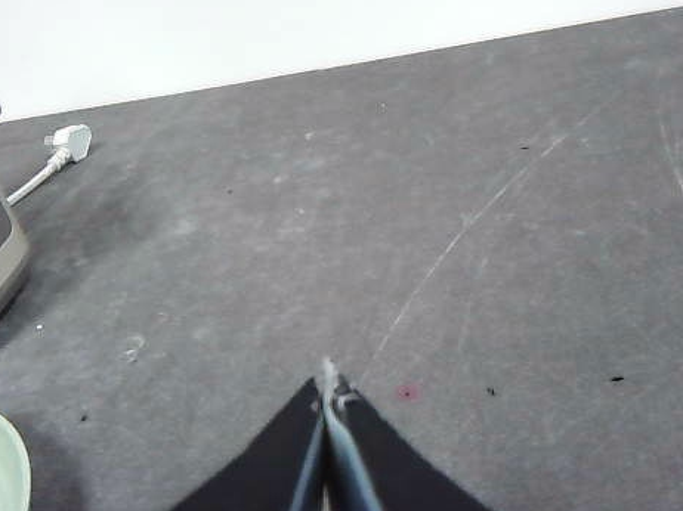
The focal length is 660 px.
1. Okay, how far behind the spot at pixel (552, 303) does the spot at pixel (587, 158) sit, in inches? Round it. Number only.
5
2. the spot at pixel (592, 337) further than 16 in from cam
nope
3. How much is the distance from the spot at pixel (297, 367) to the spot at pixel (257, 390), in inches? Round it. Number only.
1
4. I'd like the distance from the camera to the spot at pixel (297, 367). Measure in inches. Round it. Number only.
13
